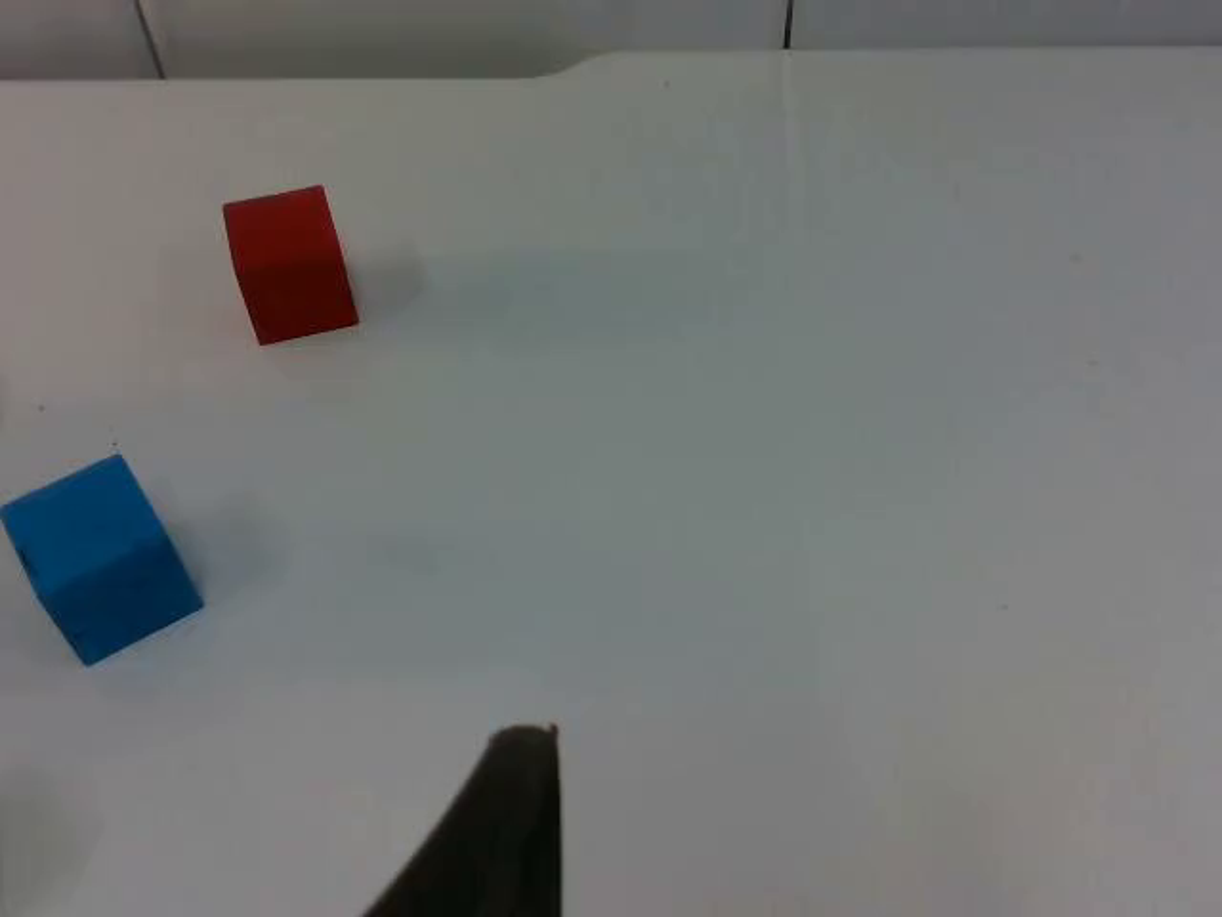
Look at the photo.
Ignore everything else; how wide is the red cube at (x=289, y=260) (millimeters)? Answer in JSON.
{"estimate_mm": 48}
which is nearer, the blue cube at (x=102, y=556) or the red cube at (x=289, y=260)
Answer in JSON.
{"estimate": "blue cube"}
